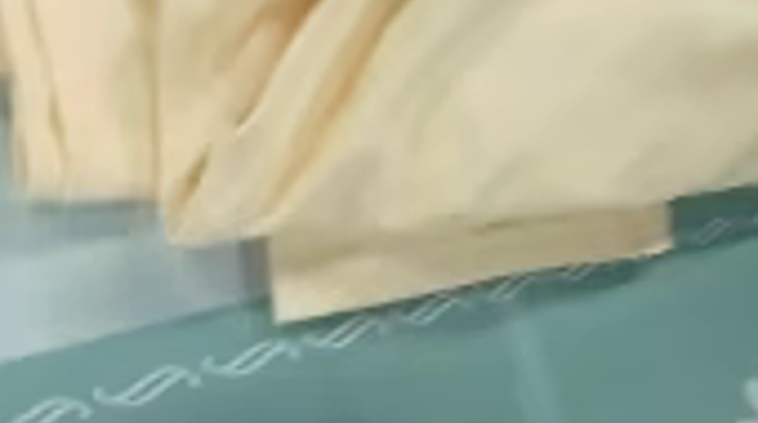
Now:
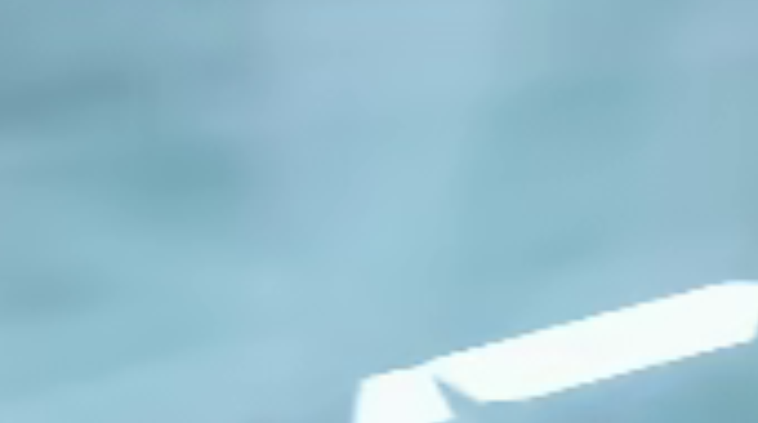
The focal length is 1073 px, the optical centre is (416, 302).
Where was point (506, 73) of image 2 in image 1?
out of view
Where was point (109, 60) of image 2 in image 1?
out of view
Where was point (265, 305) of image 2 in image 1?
out of view
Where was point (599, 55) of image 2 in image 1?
out of view
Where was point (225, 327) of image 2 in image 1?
out of view
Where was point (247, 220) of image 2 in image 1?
out of view
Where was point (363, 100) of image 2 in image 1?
out of view
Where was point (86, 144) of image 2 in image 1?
out of view
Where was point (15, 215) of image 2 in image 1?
out of view
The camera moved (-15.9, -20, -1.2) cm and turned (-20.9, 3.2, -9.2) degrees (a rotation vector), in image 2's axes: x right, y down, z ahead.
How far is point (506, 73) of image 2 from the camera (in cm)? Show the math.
Match in image 1: out of view, so can't triangulate
Estimated depth ≈ 20.2 cm
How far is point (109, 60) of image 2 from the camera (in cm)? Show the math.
Match in image 1: out of view, so can't triangulate
Estimated depth ≈ 16.3 cm
